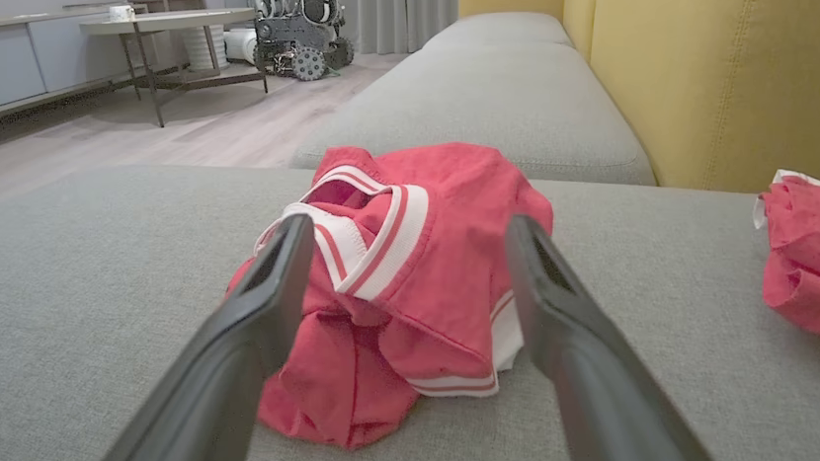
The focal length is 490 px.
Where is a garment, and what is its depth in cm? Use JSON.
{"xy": [408, 333], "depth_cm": 23.4}
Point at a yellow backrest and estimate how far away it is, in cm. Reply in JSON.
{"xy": [808, 27], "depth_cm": 49.9}
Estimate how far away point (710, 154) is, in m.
0.595
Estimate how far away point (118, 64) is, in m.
2.586
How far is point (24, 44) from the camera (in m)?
2.093
